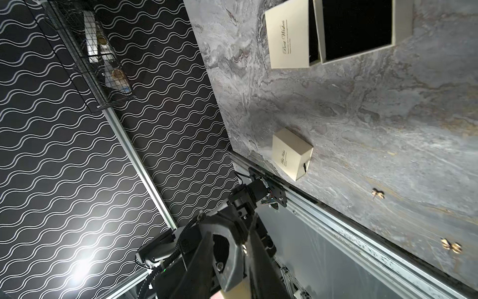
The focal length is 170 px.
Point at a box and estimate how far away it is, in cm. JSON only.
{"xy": [291, 150], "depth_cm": 33.9}
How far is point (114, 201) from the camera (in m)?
0.668
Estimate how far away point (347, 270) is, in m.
0.388
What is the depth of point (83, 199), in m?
0.621
